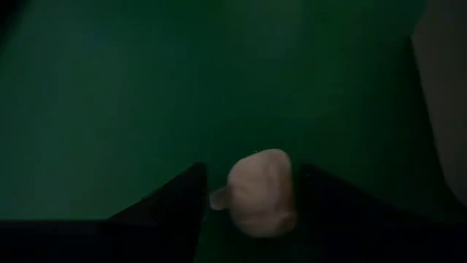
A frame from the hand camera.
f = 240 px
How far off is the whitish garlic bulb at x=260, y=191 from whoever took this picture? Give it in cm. About 9.1 cm.
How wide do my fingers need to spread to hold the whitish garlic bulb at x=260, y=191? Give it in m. About 0.040 m.
